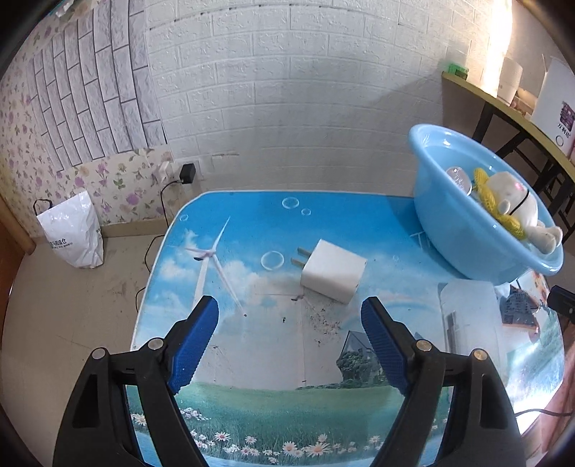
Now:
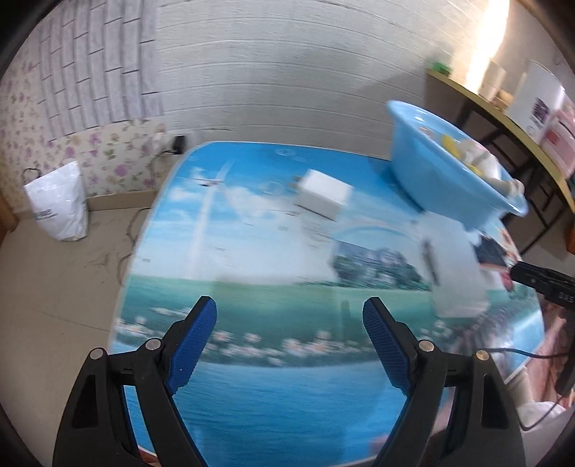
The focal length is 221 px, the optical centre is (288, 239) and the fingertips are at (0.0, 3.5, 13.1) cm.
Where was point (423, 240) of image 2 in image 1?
[447, 313]
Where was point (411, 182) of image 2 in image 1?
[440, 237]
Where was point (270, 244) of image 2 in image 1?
[269, 341]
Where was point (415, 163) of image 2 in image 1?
[445, 218]
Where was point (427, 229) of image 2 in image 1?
[454, 295]
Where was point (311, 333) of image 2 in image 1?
[312, 437]
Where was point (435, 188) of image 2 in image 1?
[466, 247]
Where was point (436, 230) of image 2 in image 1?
[463, 296]
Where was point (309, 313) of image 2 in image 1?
[310, 417]
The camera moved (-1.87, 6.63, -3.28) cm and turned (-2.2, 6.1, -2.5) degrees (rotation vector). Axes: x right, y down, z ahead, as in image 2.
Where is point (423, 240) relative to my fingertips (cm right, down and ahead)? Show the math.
Same point in image 1: (447, 313)
Lens distortion: too large to triangulate
Depth by eye ≈ 20.5 cm
Right of the camera ≈ 14.4 cm
Down from the camera ≈ 0.1 cm
From the fingertips = (right, down, depth) − fingertips = (14.4, 0.1, 20.5) − (0.0, 3.5, 13.1) = (14.4, -3.4, 7.4) cm
Between the fingers? no
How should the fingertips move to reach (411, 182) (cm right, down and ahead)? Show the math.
Same point in image 1: (440, 237)
Lens distortion: too large to triangulate
Depth by eye ≈ 23.8 cm
Right of the camera ≈ 15.3 cm
Down from the camera ≈ -7.2 cm
From the fingertips = (right, down, depth) − fingertips = (15.3, -7.2, 23.8) − (0.0, 3.5, 13.1) = (15.3, -10.7, 10.7) cm
Between the fingers? no
